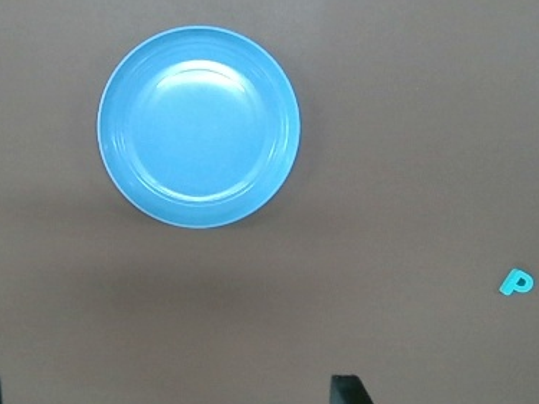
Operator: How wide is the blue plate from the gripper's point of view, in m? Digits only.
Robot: 0.197
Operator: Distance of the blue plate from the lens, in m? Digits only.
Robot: 0.561
